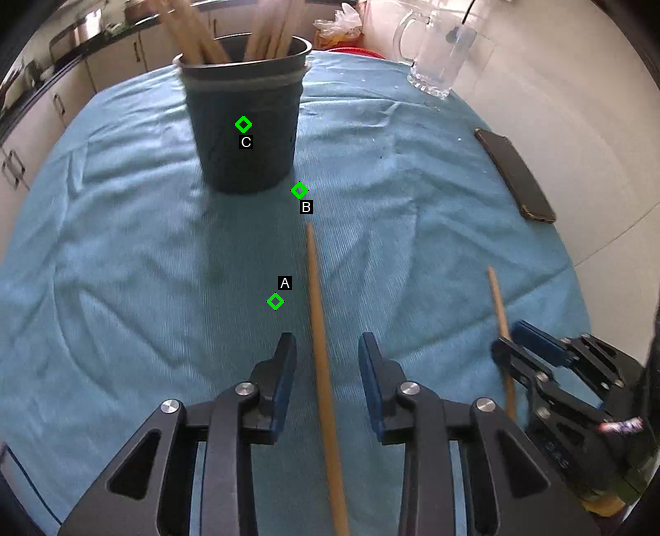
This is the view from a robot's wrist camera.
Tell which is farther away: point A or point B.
Point B.
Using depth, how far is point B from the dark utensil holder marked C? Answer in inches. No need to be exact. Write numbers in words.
Three inches.
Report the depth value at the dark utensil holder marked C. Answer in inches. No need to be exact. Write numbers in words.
Five inches.
